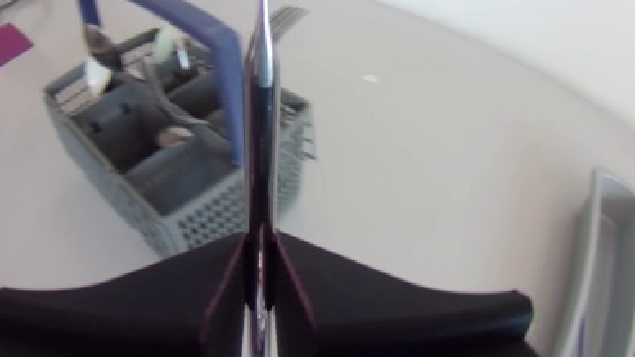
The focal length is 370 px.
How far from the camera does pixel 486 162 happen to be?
0.430 meters

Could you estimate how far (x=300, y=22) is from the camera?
625 millimetres

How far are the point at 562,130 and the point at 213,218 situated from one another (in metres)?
0.526

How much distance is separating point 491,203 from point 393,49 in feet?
1.038

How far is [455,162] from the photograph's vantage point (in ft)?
1.400

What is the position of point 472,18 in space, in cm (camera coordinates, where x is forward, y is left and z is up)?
(62.7, -30.8, 29.5)

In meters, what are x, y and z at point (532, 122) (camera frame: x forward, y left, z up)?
(0.494, -0.330, 0.076)

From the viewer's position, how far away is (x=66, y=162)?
374 mm

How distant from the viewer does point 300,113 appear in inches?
10.99

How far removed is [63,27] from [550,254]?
3.019ft

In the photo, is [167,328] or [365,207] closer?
[167,328]

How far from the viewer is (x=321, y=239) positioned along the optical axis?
1.138 feet

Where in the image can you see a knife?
(261, 81)

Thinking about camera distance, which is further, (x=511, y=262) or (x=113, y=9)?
(x=113, y=9)

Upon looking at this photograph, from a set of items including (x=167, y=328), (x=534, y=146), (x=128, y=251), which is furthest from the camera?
(x=534, y=146)

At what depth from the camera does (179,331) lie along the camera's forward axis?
42 mm

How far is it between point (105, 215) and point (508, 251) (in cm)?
41.8

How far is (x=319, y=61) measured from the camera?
0.542 m
